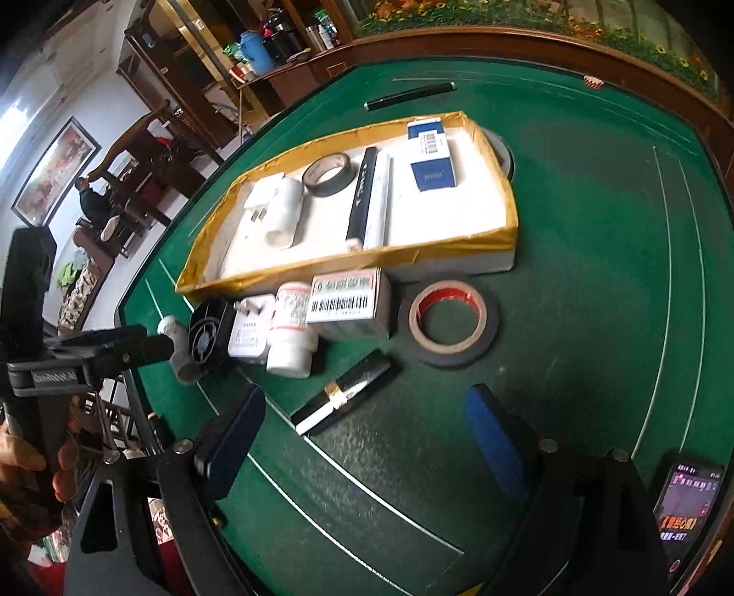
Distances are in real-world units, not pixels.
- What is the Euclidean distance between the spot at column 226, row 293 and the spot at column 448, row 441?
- about 19.7 centimeters
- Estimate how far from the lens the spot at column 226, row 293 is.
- about 21.3 centimeters
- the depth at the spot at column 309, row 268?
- about 17.7 centimeters
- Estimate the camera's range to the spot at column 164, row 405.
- about 23.3 centimeters
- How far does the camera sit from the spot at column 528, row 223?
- about 18.4 centimeters
